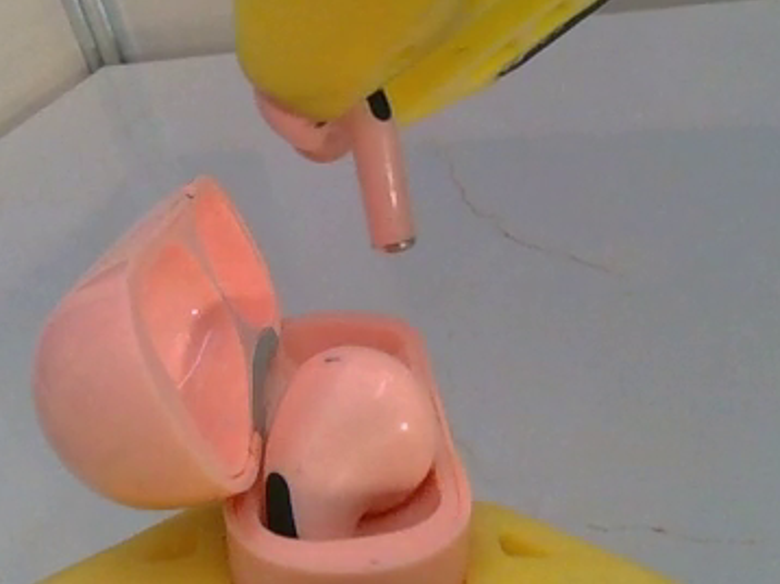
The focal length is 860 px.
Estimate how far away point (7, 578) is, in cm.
27.4
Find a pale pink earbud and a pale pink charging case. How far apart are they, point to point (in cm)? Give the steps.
Pale pink earbud: pixel (351, 434), depth ≈ 7.0 cm
Pale pink charging case: pixel (144, 360), depth ≈ 6.2 cm
Difference in the image plane ≈ 1.7 cm
Depth difference = 7.0 - 6.2 = 0.8 cm
Straight-line distance = √(difference in the image plane² + depth difference²) = √(1.7² + 0.8²) = 1.9 cm
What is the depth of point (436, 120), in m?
0.51
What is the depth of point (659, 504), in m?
0.24
